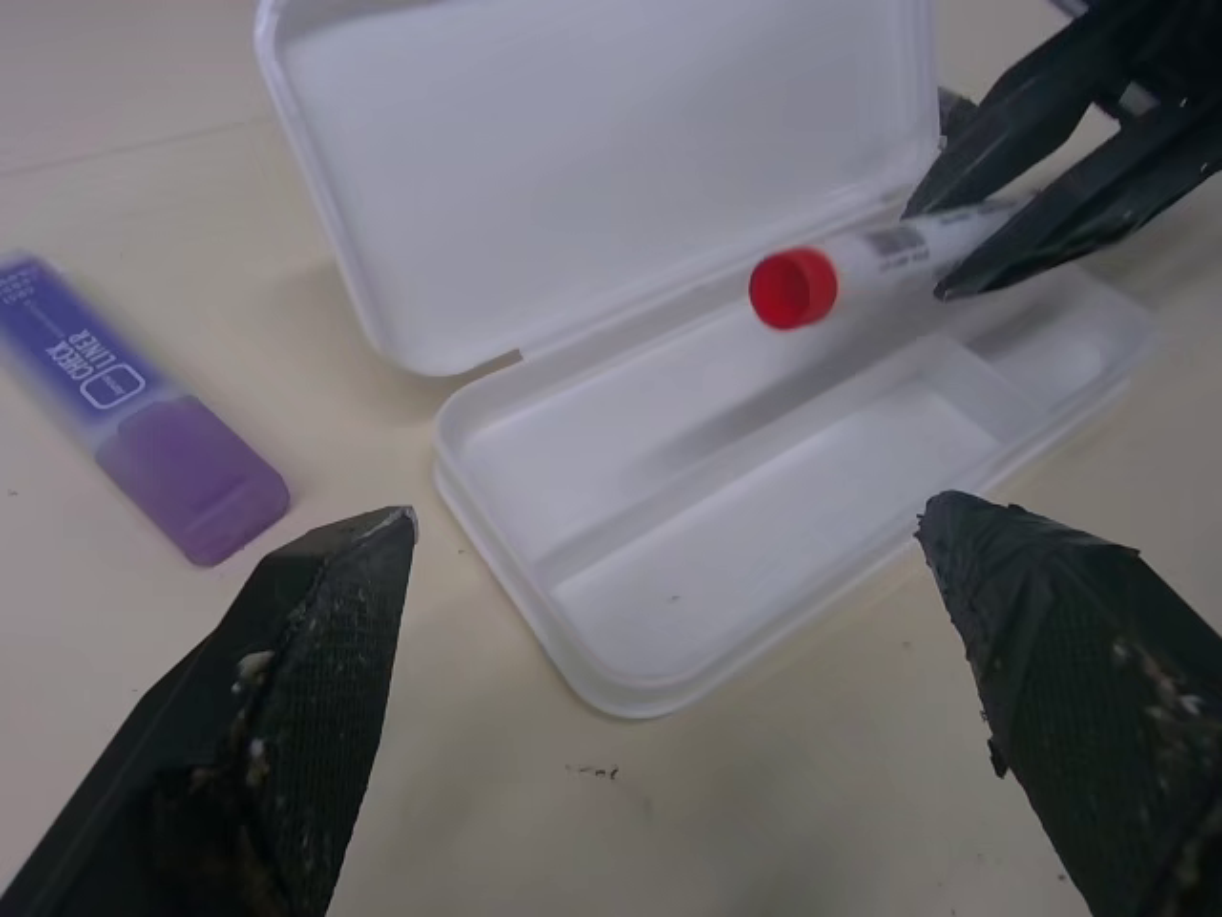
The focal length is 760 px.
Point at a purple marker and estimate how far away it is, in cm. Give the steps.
Location: (163, 447)
Endpoints: (84, 444), (157, 371)
Size in pixels = √((157 − 84)² + (444 − 371)²) = 103 px
True size ≈ 2.3 cm
Depth = focal length × true size / size in pixels = 760 × 2.3 / 103 = 17.0 cm
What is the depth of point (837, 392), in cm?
20.6
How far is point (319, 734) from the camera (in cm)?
7.0
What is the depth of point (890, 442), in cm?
19.9
